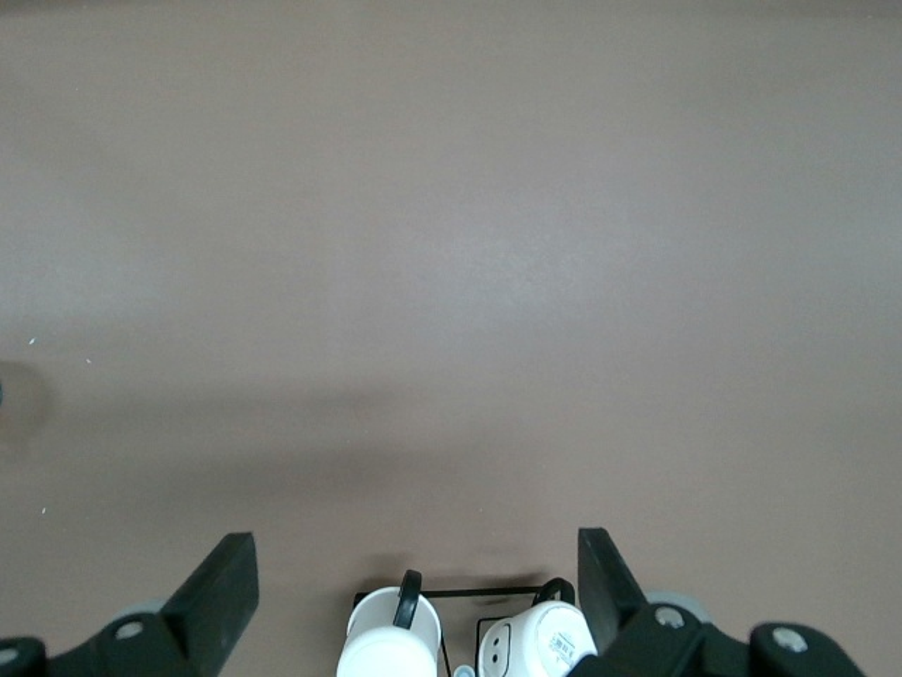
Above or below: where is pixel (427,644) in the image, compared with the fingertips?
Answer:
Below.
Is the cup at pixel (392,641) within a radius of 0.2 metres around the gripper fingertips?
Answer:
No.
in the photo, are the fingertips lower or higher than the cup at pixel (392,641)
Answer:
Higher.
